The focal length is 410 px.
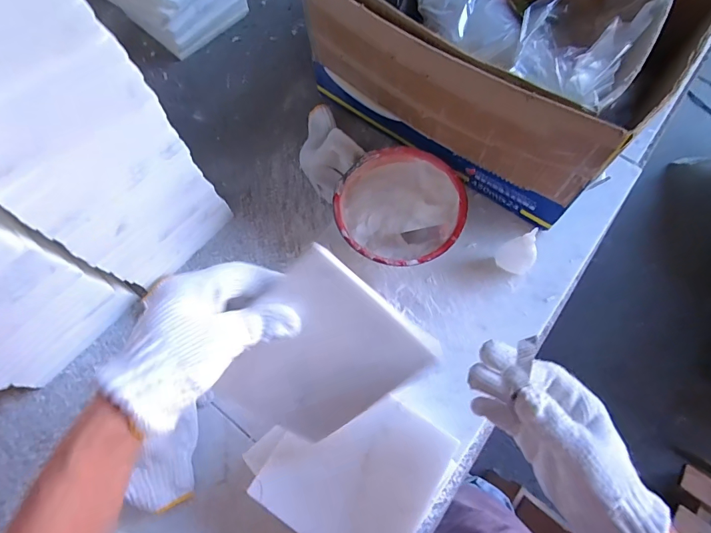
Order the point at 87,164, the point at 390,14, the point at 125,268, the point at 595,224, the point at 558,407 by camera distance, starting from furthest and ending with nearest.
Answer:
1. the point at 595,224
2. the point at 125,268
3. the point at 390,14
4. the point at 87,164
5. the point at 558,407

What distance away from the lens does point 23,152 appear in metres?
0.328

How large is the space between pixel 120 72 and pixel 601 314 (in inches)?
49.36

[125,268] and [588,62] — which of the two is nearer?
[588,62]

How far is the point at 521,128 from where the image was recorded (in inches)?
16.66

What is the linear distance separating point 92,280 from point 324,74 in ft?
1.326

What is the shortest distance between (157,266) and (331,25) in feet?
1.209

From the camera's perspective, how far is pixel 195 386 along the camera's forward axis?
0.833 ft

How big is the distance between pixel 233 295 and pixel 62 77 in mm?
203

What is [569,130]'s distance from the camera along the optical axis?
1.288ft

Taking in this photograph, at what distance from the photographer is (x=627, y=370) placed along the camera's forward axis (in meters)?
1.153

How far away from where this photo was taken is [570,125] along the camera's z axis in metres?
0.387

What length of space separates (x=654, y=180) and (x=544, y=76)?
1545 millimetres

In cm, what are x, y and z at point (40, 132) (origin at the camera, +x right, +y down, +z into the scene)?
(-24.1, -10.3, 32.5)

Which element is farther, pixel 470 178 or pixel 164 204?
pixel 470 178

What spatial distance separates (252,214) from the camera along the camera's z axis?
0.597 metres

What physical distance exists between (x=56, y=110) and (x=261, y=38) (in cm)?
47.6

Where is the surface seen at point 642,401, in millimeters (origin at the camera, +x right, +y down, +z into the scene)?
(799, 376, 1118)

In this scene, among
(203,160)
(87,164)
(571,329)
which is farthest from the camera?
(571,329)

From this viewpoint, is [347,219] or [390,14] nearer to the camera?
[390,14]

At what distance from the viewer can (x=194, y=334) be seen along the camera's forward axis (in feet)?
0.855

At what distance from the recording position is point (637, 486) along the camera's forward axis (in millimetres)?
275

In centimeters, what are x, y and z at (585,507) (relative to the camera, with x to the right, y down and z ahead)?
(16.2, 16.9, 28.3)
